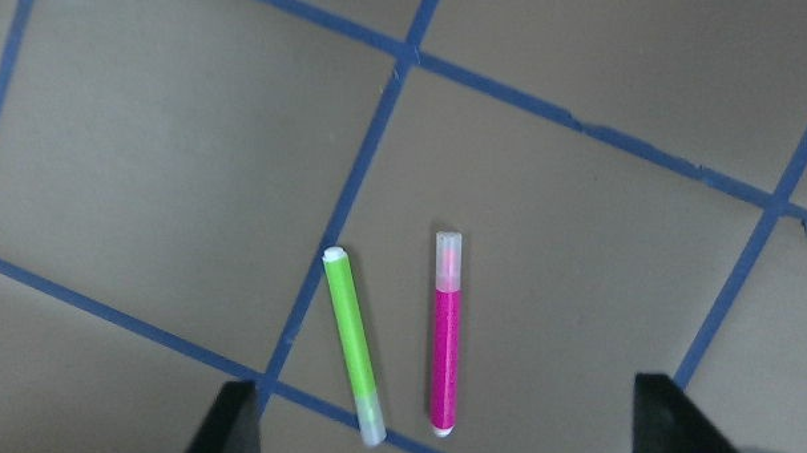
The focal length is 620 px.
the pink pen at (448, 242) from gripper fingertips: 227 mm
